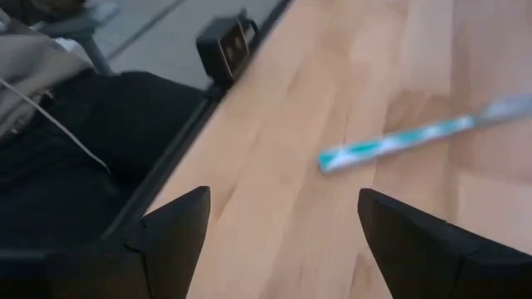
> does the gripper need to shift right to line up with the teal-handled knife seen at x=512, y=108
yes
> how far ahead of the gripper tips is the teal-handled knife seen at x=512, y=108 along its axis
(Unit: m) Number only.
0.112
